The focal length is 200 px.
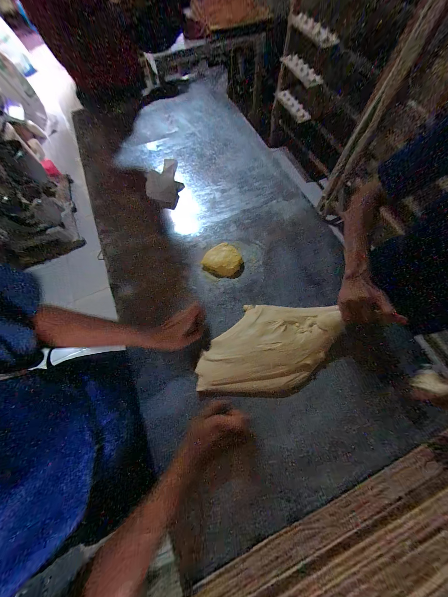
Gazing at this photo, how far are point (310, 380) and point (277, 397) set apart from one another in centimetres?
8.0

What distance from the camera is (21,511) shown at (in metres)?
0.289

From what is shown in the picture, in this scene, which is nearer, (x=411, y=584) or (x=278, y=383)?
(x=411, y=584)

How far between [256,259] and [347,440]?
447 millimetres

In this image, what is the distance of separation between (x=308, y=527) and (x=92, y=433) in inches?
16.26

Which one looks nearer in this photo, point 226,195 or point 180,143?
point 226,195

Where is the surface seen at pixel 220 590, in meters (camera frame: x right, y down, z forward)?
(-0.006, 0.448, 0.301)

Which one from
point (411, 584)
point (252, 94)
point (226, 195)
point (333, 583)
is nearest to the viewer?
point (411, 584)

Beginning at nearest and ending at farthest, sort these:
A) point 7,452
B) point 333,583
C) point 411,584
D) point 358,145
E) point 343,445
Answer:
point 411,584
point 333,583
point 7,452
point 343,445
point 358,145

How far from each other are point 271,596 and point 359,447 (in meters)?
0.255

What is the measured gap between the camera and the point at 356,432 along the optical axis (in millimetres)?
386

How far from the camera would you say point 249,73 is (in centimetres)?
59.7

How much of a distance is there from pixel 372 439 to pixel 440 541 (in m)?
0.132

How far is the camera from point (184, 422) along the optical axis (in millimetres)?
408

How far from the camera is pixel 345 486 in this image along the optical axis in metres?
0.359

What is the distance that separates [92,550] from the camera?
0.919ft

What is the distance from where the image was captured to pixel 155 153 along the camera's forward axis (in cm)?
75.5

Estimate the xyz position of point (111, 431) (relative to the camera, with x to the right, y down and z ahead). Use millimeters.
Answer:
(-214, 253, 374)

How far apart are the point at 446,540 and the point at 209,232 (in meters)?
0.682

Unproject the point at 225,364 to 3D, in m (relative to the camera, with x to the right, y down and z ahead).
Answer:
(0.002, 0.143, 0.427)

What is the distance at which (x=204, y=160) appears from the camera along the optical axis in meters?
0.690

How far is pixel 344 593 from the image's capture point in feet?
0.792

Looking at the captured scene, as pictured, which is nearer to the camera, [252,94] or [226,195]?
[226,195]
